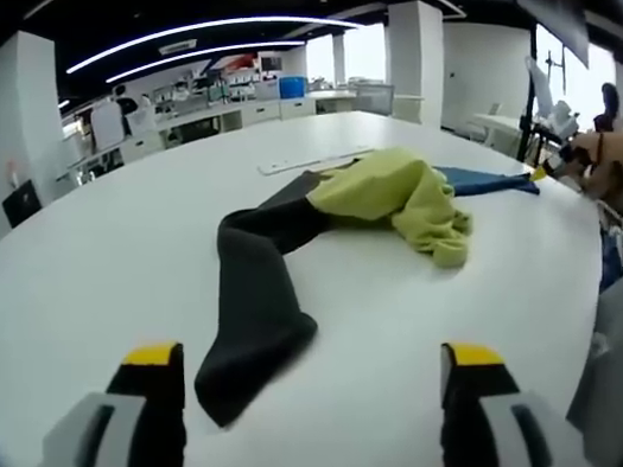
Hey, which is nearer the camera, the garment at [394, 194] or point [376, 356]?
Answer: point [376, 356]
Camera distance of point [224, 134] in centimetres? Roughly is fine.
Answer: 93
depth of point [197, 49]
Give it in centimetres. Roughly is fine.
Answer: 465
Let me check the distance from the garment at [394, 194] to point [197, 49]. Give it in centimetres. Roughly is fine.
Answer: 711
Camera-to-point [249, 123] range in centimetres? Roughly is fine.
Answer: 220
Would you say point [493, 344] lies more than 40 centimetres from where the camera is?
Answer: no
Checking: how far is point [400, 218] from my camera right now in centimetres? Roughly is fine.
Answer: 28
